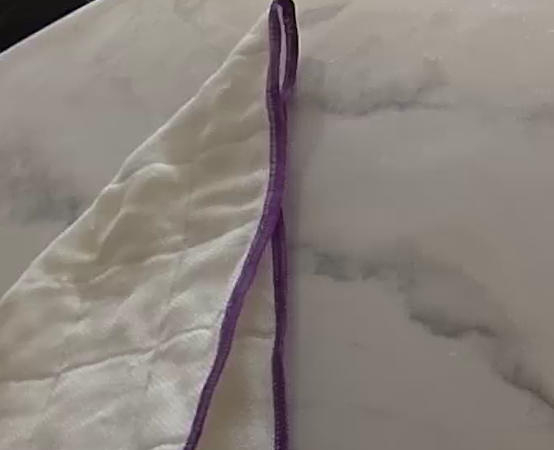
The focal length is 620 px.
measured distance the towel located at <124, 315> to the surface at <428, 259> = 4.5 inches
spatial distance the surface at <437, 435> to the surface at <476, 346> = 1.2 inches
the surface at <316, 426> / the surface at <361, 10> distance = 8.7 inches
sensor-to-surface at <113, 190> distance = 11.2 inches
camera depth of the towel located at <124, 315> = 9.1 inches
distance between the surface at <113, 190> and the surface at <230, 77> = 3.1 inches
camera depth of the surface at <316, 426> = 7.5 inches
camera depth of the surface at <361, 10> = 12.4 inches
